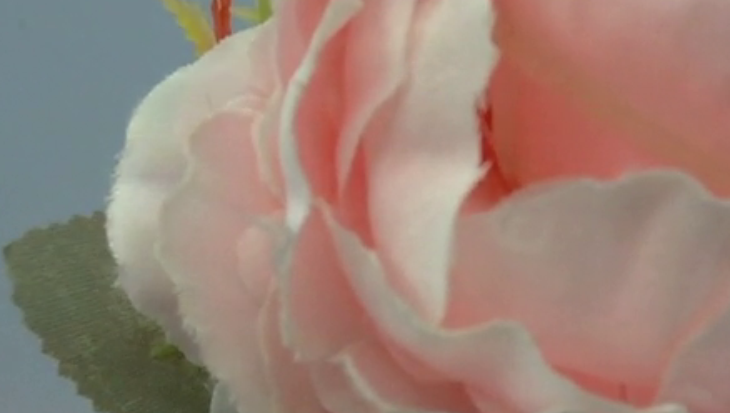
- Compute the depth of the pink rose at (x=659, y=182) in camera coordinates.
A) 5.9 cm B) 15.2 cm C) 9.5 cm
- A
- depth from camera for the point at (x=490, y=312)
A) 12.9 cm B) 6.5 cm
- B
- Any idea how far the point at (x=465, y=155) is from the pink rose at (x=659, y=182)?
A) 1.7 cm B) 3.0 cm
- A
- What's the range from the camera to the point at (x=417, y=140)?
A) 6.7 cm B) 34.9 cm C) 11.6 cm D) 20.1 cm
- A
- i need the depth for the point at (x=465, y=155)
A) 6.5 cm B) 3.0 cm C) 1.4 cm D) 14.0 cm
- A
